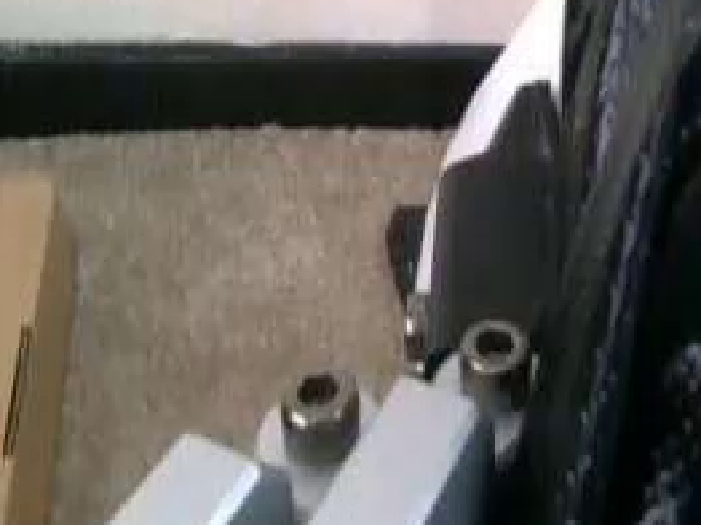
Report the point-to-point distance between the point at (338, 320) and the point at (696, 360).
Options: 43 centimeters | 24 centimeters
43 centimeters
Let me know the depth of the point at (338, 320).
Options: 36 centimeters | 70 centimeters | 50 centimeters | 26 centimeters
50 centimeters
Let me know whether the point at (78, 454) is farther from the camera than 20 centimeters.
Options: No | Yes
Yes
